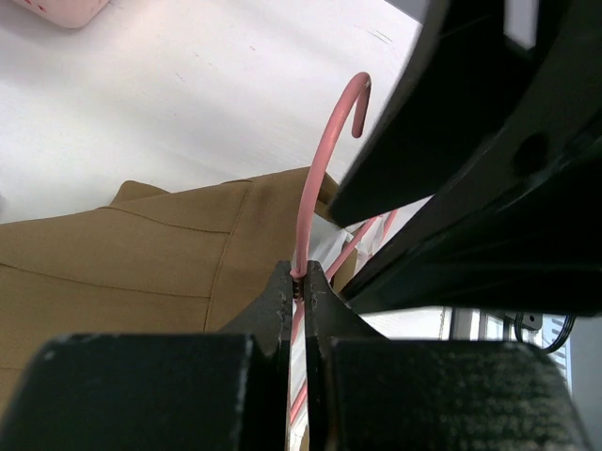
- In the actual world, point (286, 98) is how far from point (312, 308)?
(A) 141 mm
(B) 34 mm
(C) 288 mm
(D) 69 mm
- C
- In the actual world, point (77, 205) is how far from point (128, 295)?
(A) 82 mm
(B) 172 mm
- A
- In the actual world, point (100, 280) is how far from point (352, 205)?
(A) 307 mm
(B) 153 mm
- B
- How far is point (352, 205) from where the picture was taken?
(A) 251 mm
(B) 57 mm
(C) 153 mm
(D) 94 mm
- C
